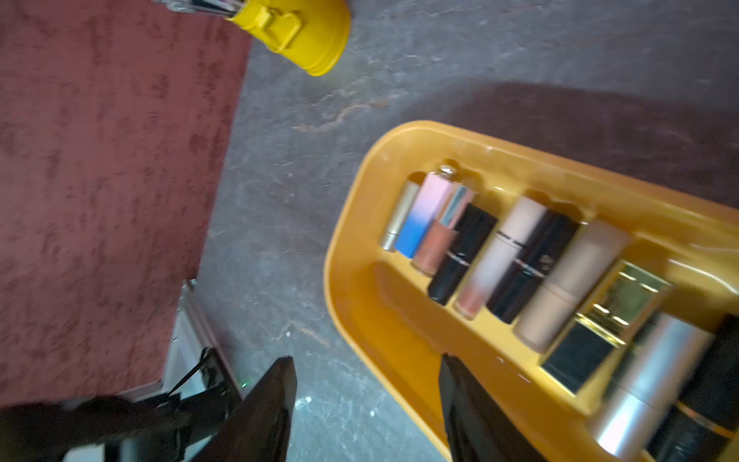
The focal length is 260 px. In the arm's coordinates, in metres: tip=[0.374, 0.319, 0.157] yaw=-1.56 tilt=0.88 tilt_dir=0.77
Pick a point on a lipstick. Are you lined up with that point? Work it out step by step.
Lipstick: pixel (475, 225)
Going straight down, the gripper lands at: (475, 318)
Gap right in the image ≈ 0.005 m
Gap up in the image ≈ 0.064 m
Image right, in the arm's axes = (cos(yaw), sin(yaw)) = (cos(-1.56), sin(-1.56)) = (0.011, -1.000)
Image up, in the arm's axes = (-sin(yaw), cos(yaw)) = (1.000, 0.011)
Move = gap right × image right + gap up × image up = 0.005 × (0.011, -1.000) + 0.064 × (1.000, 0.011) = (0.064, -0.004) m
New position = tip + move = (0.374, 0.319) + (0.064, -0.004) = (0.438, 0.315) m
Length of the move = √(0.064² + (-0.004)²) = 0.064 m
Lined up (within 0.02 m)? 0.064 ≥ 0.02, so no
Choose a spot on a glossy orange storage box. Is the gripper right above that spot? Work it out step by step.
Glossy orange storage box: pixel (396, 328)
Going straight down, the gripper lands at: (475, 318)
Gap right in the image ≈ -0.069 m
Gap up in the image ≈ -0.016 m
Image right, in the arm's axes = (cos(yaw), sin(yaw)) = (cos(-1.56), sin(-1.56)) = (0.011, -1.000)
Image up, in the arm's axes = (-sin(yaw), cos(yaw)) = (1.000, 0.011)
Move = gap right × image right + gap up × image up = -0.069 × (0.011, -1.000) + (-0.016) × (1.000, 0.011) = (-0.017, 0.069) m
New position = tip + move = (0.374, 0.319) + (-0.017, 0.069) = (0.357, 0.388) m
Length of the move = √((-0.017)² + 0.069²) = 0.071 m
Lined up (within 0.02 m)? 0.071 ≥ 0.02, so no
